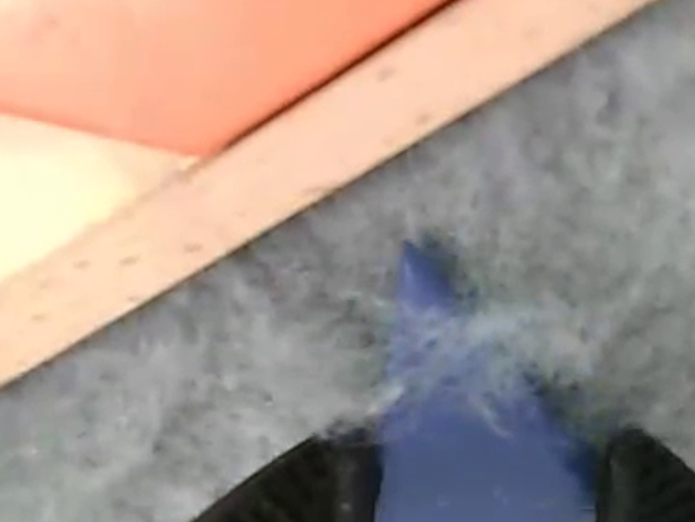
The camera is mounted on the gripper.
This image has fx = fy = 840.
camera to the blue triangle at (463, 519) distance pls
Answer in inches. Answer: 4.8in
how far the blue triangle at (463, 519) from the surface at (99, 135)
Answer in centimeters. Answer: 7.3cm
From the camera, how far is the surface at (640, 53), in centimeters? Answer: 9.3cm
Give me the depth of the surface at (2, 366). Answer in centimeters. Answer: 11.5cm
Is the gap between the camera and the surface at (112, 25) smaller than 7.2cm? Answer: no
